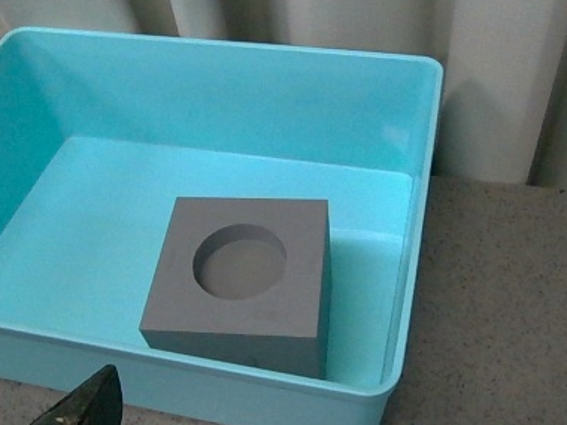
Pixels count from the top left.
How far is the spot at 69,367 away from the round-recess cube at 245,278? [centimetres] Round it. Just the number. 10
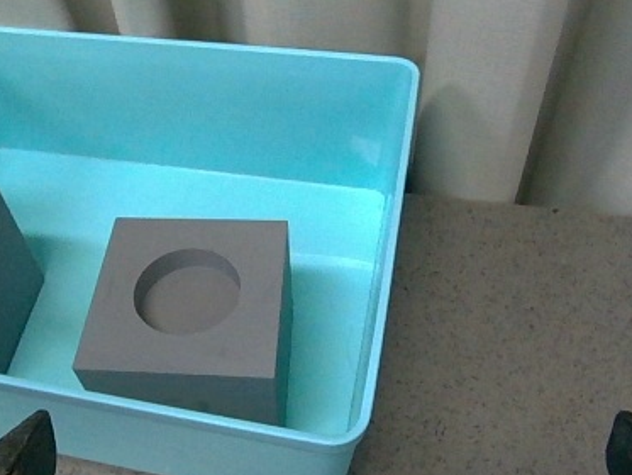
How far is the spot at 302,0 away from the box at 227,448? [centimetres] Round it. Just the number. 26
